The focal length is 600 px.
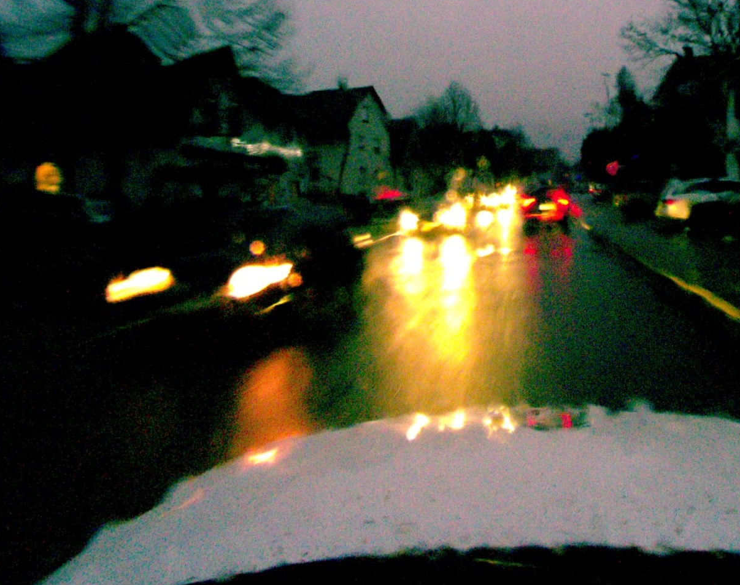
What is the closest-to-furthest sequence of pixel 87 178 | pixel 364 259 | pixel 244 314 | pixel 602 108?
pixel 244 314 < pixel 364 259 < pixel 87 178 < pixel 602 108

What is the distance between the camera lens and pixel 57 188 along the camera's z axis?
30.4 meters

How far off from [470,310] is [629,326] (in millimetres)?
2010

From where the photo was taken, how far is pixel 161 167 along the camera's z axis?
91.4 feet

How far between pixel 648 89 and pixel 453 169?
753 inches

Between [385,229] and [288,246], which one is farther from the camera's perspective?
[385,229]

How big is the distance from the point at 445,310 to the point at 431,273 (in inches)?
135

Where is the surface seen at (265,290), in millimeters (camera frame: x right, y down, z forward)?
(-1139, -57, 7550)

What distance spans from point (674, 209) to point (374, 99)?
134 ft

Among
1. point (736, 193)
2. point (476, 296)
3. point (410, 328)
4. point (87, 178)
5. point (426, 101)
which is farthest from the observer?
point (426, 101)

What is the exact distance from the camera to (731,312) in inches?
243

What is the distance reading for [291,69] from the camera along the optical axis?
13.3 meters

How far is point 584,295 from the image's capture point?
8.00 metres

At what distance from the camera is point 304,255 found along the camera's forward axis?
26.1ft

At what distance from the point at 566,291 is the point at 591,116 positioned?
28789 millimetres

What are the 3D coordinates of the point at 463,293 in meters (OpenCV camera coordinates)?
(1.33, 0.04, 8.67)

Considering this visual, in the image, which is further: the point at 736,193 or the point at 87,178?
the point at 87,178

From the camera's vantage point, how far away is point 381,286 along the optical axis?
33.4 feet

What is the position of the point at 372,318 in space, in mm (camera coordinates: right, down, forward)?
(65, 308, 7644)

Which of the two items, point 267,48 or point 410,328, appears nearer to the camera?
point 410,328

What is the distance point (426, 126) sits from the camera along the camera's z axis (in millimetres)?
47512

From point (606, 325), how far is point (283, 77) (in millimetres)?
9041

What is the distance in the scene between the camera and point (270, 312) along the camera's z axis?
25.0ft
